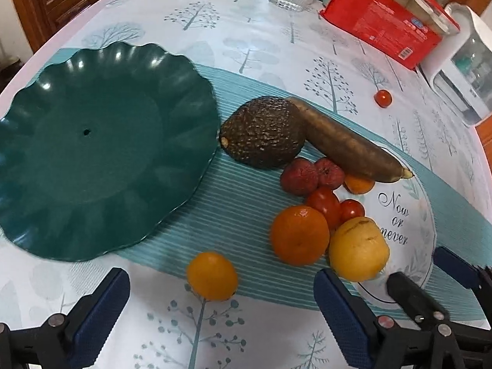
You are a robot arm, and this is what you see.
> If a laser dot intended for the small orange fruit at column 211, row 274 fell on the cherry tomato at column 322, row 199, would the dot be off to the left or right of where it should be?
right
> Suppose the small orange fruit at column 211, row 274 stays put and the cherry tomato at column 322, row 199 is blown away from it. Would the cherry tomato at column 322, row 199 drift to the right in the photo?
yes
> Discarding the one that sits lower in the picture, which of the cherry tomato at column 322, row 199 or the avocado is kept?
the avocado
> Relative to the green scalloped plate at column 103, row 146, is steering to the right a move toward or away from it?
away from
